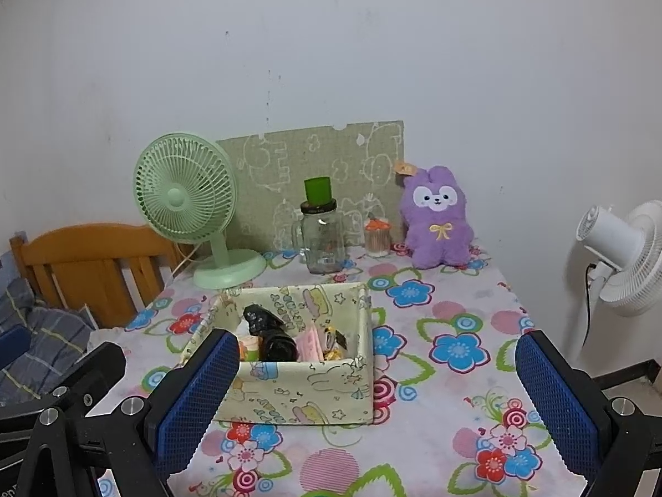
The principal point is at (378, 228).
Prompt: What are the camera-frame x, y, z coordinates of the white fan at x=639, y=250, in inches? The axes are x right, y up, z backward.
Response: (23.4, -1.2, -23.8)

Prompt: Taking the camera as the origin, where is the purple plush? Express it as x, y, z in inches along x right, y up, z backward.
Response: (4.5, 2.6, -26.8)

